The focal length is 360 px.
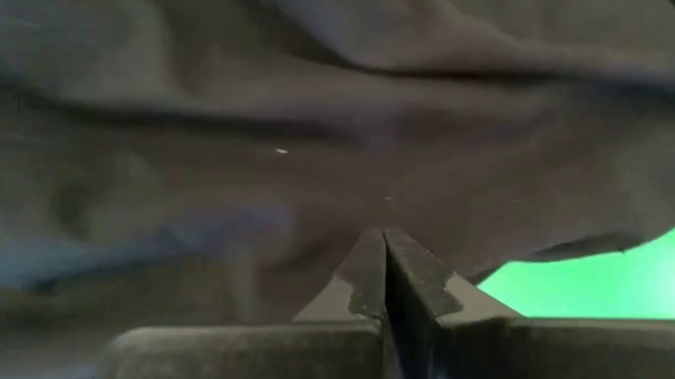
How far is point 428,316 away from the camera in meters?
0.062

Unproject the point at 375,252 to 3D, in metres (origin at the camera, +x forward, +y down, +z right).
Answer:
(0.086, 0.015, 0.009)

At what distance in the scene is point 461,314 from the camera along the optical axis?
5.8 cm

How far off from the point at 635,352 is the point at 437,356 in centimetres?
3.1

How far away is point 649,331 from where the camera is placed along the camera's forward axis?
33 mm

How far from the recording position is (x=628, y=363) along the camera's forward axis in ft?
0.110

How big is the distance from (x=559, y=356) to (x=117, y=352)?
0.138ft

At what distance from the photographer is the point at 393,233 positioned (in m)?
0.099

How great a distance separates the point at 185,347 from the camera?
0.111ft

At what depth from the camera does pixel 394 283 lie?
0.084m

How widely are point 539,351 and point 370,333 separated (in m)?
0.016

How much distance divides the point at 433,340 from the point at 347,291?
0.056 ft

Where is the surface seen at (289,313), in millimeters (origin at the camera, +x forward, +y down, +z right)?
(129, 45, -17)

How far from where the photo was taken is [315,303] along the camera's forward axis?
0.208 ft

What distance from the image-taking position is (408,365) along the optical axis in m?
0.076

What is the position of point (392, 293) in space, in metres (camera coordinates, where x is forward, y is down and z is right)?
(0.087, 0.025, 0.013)

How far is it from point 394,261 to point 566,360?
50 mm

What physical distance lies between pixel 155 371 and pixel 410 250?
6.3cm
